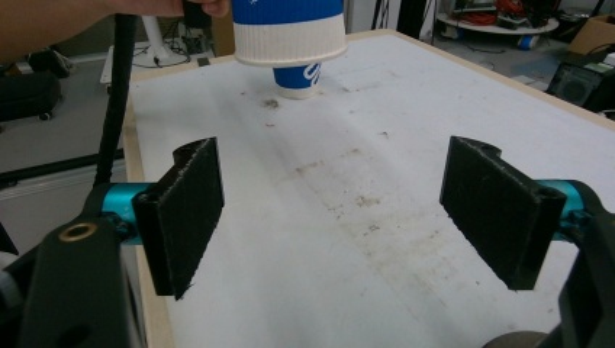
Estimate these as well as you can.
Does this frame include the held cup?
Yes
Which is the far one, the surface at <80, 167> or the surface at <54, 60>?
The surface at <54, 60>
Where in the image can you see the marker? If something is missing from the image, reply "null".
null
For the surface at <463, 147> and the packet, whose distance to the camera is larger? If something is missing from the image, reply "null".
null
